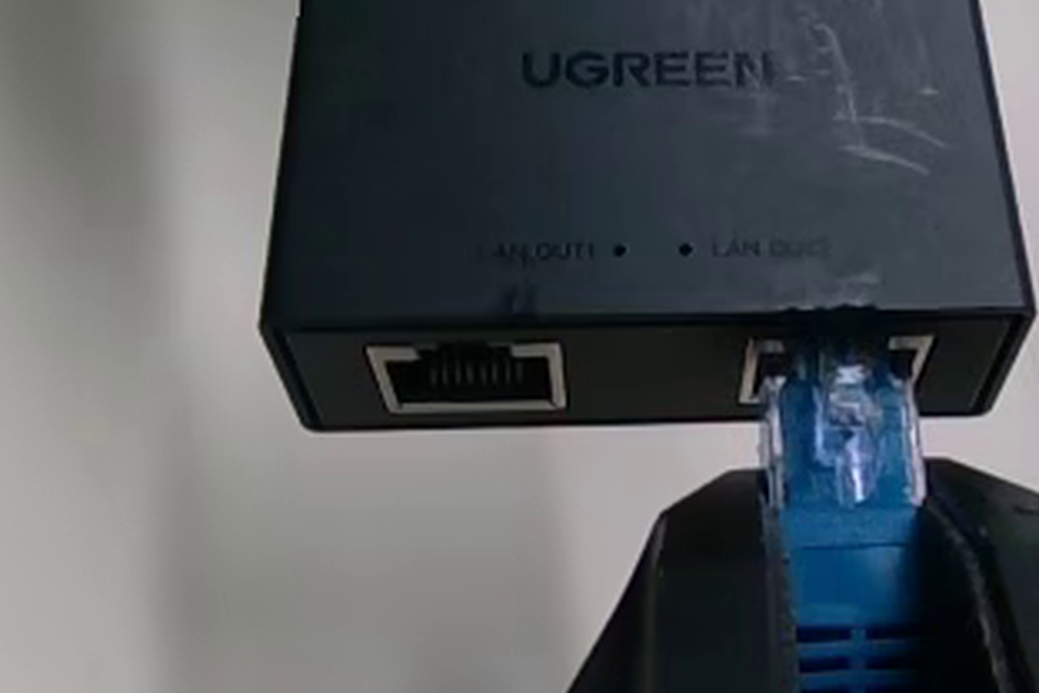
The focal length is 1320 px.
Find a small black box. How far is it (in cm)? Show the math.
Pixel: (634, 131)
Endpoints: (284, 149), (1004, 149)
Span in the image = 1004 − 284 = 720 px
Actual span ≈ 5.8 cm
Depth = focal length × actual span / span in the image = 1320 × 5.8 / 720 = 10.6 cm
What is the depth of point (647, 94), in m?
0.107
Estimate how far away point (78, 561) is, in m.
0.153
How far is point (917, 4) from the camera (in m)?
0.116
